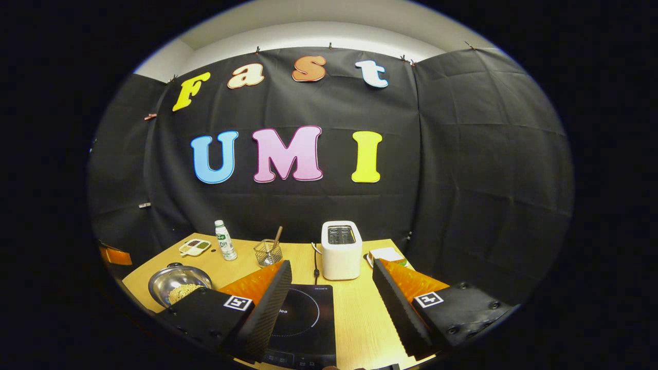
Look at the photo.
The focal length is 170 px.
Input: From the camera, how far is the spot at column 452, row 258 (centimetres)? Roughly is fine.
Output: Roughly 66 centimetres.
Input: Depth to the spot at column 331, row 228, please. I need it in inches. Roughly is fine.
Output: Somewhere near 24 inches.
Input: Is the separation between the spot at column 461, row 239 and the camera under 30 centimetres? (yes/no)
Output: no
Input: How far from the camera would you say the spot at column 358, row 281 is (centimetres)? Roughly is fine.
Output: Roughly 46 centimetres.
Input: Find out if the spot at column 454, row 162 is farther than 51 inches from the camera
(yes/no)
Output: no
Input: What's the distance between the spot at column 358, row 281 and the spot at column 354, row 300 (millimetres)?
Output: Around 97 millimetres, point to point.
